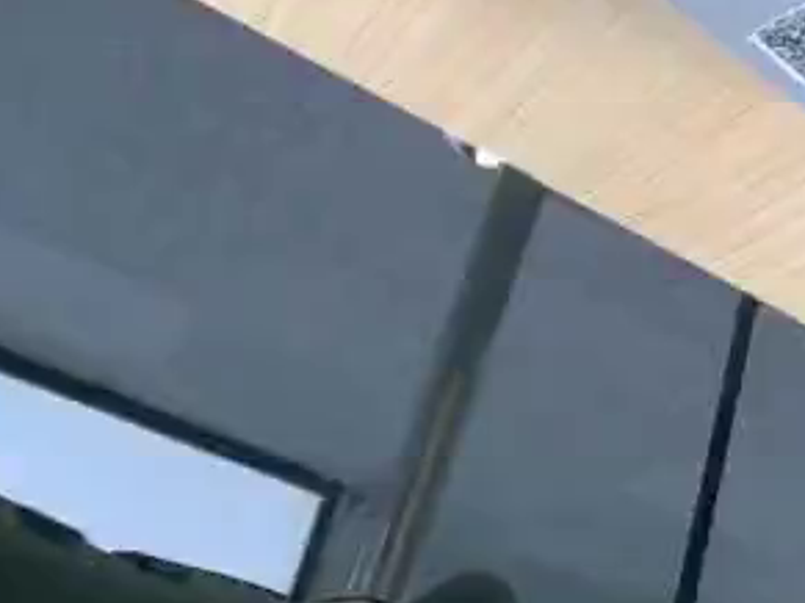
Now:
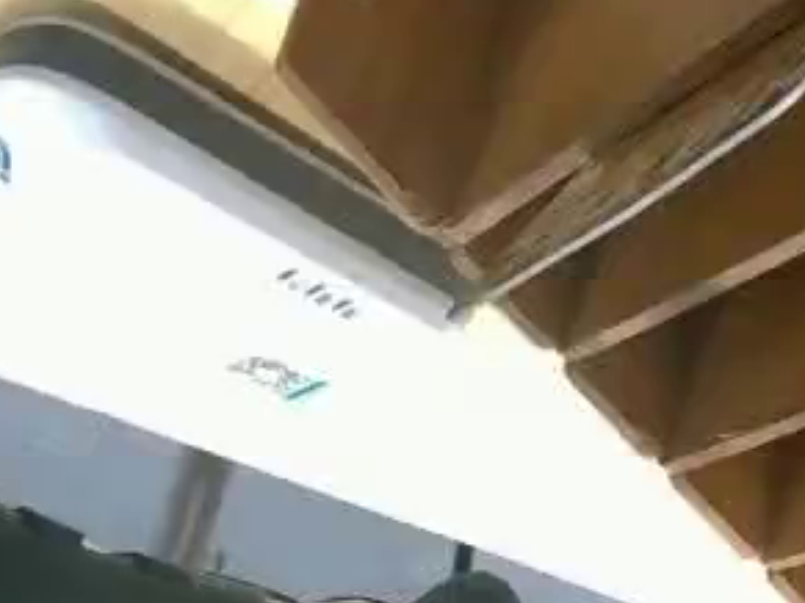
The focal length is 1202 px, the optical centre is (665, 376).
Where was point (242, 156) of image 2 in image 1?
out of view
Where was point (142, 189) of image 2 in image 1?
out of view
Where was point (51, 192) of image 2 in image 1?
out of view
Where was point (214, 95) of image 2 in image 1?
out of view
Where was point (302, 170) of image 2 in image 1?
out of view
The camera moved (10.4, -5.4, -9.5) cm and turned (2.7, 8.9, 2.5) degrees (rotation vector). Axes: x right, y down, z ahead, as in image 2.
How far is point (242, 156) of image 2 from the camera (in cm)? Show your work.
Match in image 1: out of view, so can't triangulate
Estimated depth: about 27.4 cm
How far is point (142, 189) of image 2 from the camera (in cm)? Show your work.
Match in image 1: out of view, so can't triangulate
Estimated depth: about 26.7 cm
